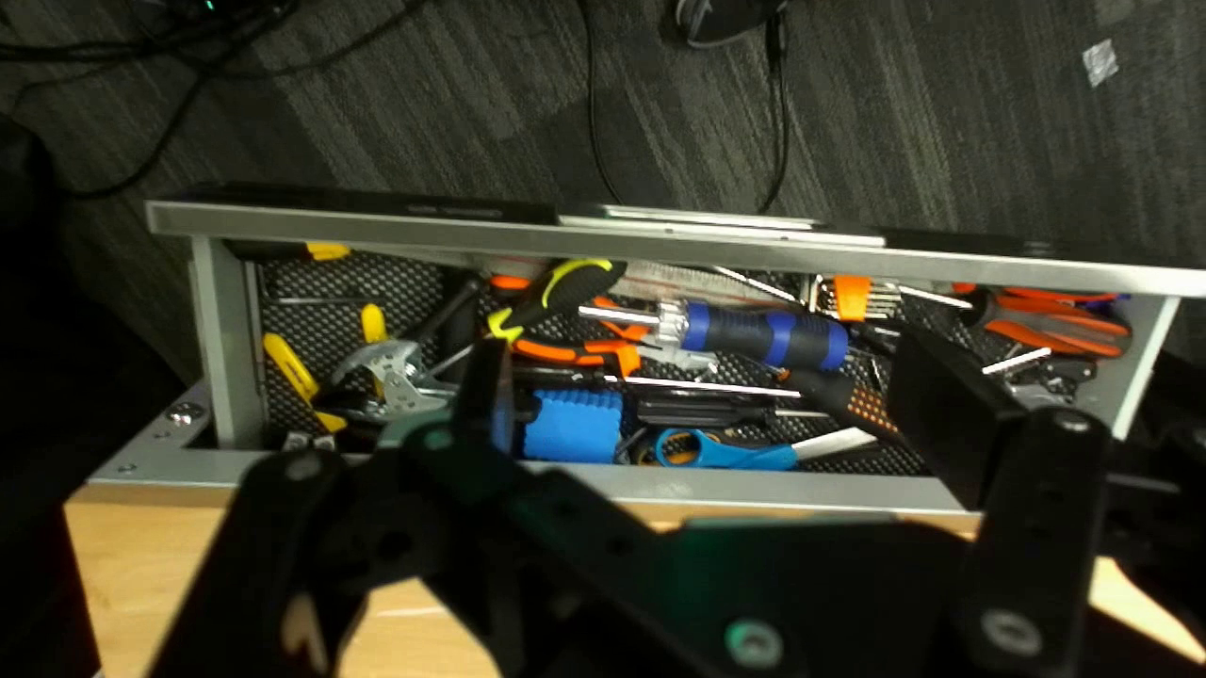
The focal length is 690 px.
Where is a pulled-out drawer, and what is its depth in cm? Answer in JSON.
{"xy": [357, 229], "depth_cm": 44.2}
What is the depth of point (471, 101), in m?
1.45
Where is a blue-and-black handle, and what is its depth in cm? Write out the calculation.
Pixel: (762, 337)
Endpoints: (595, 318), (847, 346)
Apparent size = √((847 - 595)² + (346 - 318)²) = 254 px
Physical size ≈ 18.3 cm
Distance = focal length · physical size / apparent size = 690 · 18.3 / 254 = 49.7 cm
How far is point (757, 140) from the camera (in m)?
1.48
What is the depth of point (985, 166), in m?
1.51
